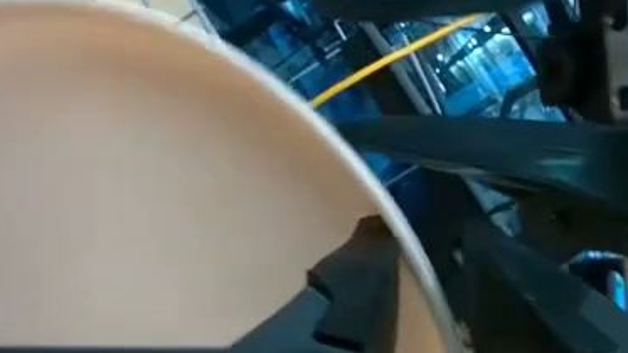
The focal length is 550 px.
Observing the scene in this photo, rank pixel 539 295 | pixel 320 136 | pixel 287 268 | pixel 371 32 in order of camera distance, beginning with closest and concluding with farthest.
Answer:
pixel 539 295 < pixel 320 136 < pixel 287 268 < pixel 371 32

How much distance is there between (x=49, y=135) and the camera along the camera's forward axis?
5.70 inches

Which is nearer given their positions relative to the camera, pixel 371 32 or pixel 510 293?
pixel 510 293

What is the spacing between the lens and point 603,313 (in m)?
0.063

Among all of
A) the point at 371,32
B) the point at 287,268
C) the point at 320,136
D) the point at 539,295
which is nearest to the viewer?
the point at 539,295

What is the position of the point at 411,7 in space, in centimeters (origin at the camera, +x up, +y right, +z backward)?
(3.1, 1.8, -9.7)

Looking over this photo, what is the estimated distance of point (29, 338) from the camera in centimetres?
15.2

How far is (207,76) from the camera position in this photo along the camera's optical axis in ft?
0.401

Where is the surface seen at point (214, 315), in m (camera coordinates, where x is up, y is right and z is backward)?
(-0.035, -0.025, -0.145)

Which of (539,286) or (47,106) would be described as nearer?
(539,286)

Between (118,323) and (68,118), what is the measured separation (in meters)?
0.055

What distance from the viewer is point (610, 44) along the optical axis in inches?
5.05

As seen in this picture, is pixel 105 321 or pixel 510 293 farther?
pixel 105 321

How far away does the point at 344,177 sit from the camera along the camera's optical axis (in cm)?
11.3

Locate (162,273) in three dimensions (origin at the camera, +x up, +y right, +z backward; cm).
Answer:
(-2.5, -3.9, -14.8)

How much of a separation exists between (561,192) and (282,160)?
61 millimetres

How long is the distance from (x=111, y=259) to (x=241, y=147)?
0.164ft

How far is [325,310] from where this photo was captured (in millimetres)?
67

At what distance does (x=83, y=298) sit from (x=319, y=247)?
68 mm

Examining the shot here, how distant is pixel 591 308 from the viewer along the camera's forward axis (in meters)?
0.064

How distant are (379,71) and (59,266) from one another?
76.1 centimetres

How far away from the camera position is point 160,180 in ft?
0.470

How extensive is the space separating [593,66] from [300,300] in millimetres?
112
